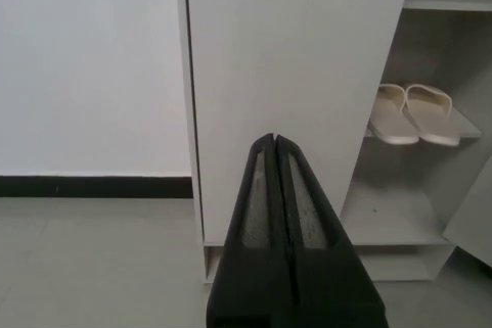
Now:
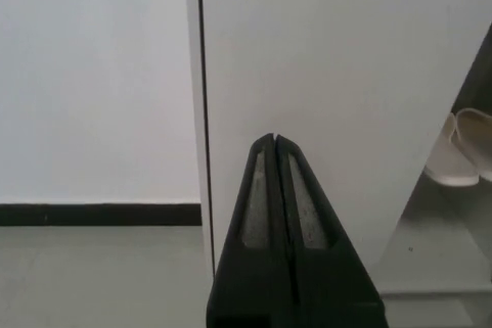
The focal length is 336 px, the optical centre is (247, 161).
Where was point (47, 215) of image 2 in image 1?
[58, 186]
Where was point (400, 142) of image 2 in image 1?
[346, 101]
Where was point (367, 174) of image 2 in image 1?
[322, 128]
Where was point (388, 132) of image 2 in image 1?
[335, 92]
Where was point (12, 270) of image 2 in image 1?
[28, 232]
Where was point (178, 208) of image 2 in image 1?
[175, 180]
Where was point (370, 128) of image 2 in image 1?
[321, 89]
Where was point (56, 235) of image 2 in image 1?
[66, 204]
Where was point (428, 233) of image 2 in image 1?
[391, 197]
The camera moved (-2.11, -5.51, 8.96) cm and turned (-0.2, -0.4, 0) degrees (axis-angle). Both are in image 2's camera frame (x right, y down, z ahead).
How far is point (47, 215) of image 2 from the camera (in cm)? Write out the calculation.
Same point in image 1: (58, 186)
Lens distortion: small
With the camera's turn undone = (58, 186) rotated by (0.2, 0.4, 0) degrees = (61, 185)
Shift in y = 185 - 215 = -30 px
Pixels from centre = 185 - 161 = 24 px
Depth = (focal length × move down - pixels from centre × move ahead) / shift = (336 × (-5.51) - 24 × 8.96) / (-30) = (-1851.36 - 215.04) / (-30) = -2066.4 / (-30) = 68.9 cm
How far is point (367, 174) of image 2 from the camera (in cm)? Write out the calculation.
Same point in image 1: (322, 128)
Lens distortion: small
With the camera's turn undone = (322, 128) rotated by (0.2, 0.4, 0) degrees = (324, 127)
Shift in y = 127 - 174 = -47 px
Pixels from centre = 127 - 161 = -34 px
Depth = (focal length × move down - pixels from centre × move ahead) / shift = (336 × (-5.51) - (-34) × 8.96) / (-47) = (-1851.36 - (-304.64)) / (-47) = -1546.72 / (-47) = 32.9 cm
